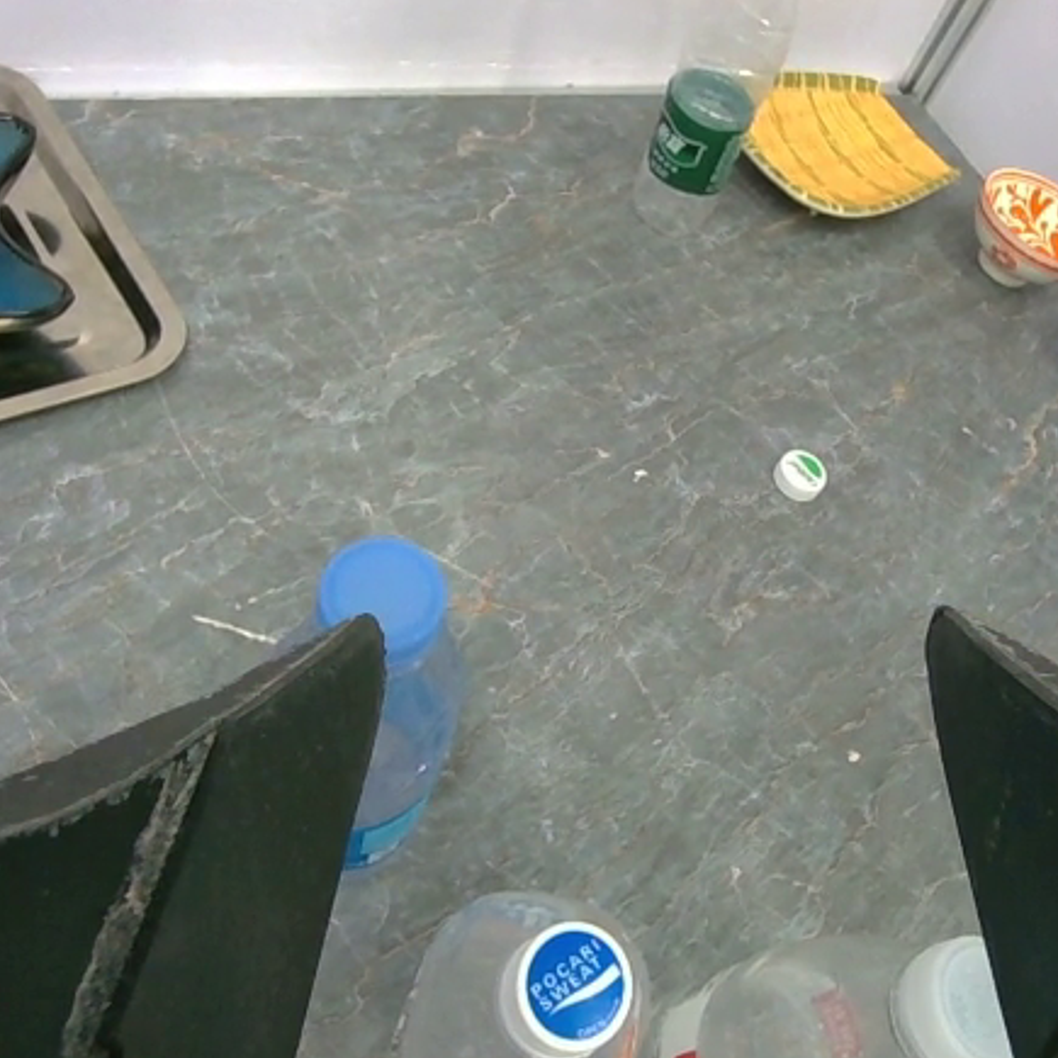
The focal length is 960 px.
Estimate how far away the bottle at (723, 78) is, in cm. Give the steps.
Physical span ≈ 5.9 cm
Endpoints: (679, 62), (766, 94)
Apparent span = √((766 − 679)² + (94 − 62)²) = 93 px
Distance = focal length × physical span / apparent span = 960 × 5.9 / 93 = 60.9 cm
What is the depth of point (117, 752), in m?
0.092
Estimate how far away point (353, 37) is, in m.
0.669
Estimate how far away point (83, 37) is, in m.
0.586
